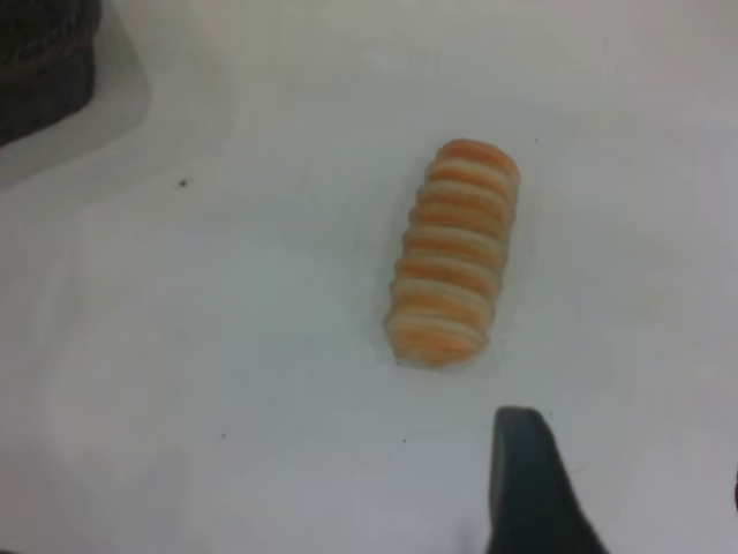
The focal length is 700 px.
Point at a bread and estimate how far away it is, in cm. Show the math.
Location: (450, 268)
Edges: (428, 366), (478, 142)
Apparent size = sqrt((478 - 428)^2 + (366 - 142)^2) = 230 px
Actual size: about 14.3 cm
Depth = focal length * actual size / apparent size = 700 * 14.3 / 230 = 43.5 cm
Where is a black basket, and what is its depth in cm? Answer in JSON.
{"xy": [47, 57], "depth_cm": 43.8}
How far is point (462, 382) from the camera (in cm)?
41.9
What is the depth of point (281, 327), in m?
0.435
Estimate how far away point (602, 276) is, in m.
0.441
